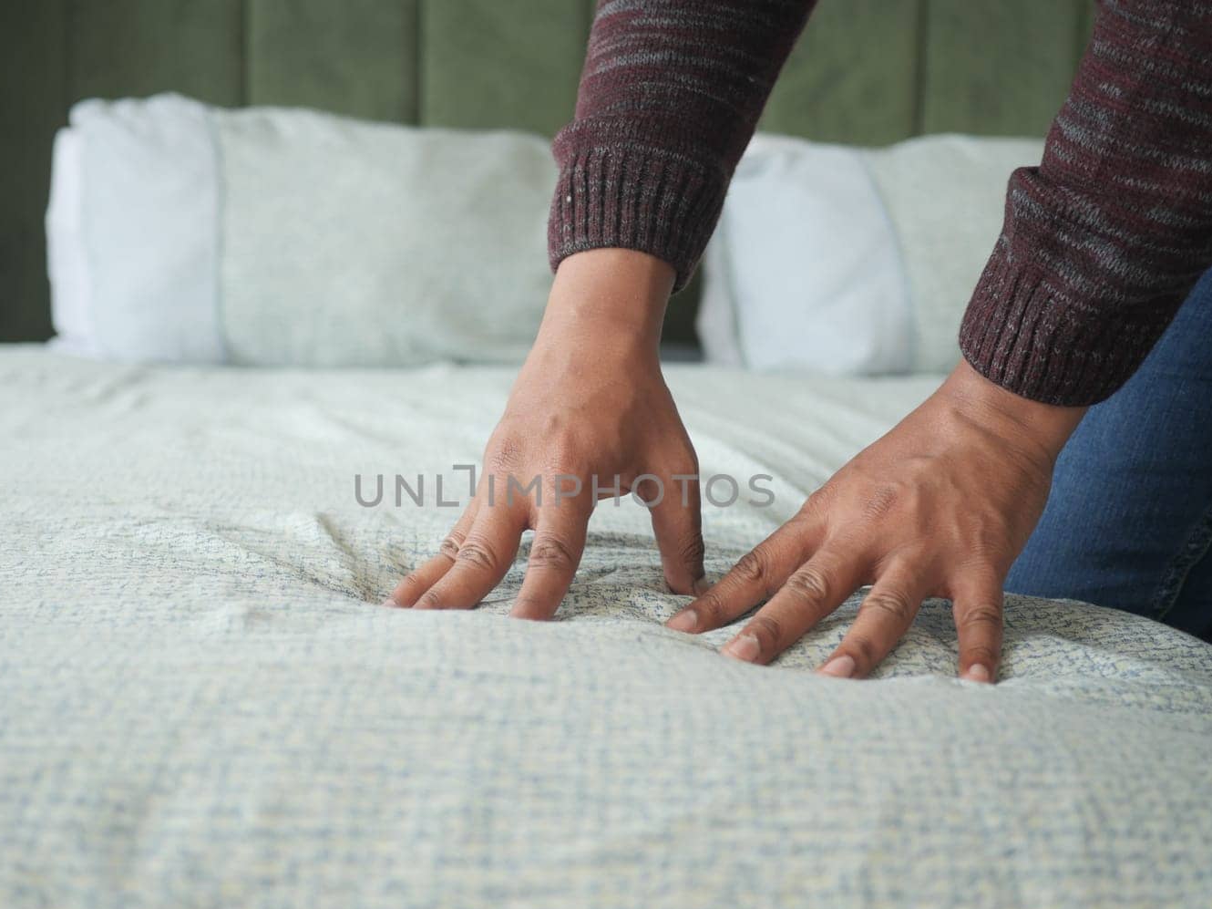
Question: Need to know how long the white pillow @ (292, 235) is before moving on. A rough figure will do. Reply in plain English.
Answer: The length of the white pillow @ (292, 235) is about 0.6 metres.

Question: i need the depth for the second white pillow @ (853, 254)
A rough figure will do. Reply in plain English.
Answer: Relative to the camera, the second white pillow @ (853, 254) sits at a depth of 1.8 metres.

